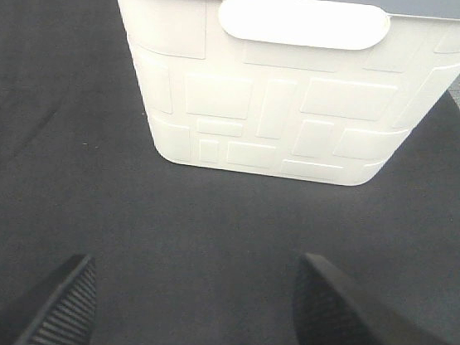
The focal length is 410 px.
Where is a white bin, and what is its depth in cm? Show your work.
Location: (294, 90)
Endpoints: (136, 75), (436, 102)
Span in the image = sqrt((436 - 136)^2 + (102 - 75)^2) = 301 px
Physical span ≈ 20.4 cm
Distance = focal length * physical span / span in the image = 410 * 20.4 / 301 = 27.8 cm
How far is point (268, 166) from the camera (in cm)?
36.8
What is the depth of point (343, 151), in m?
0.33
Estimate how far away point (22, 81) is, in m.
0.46
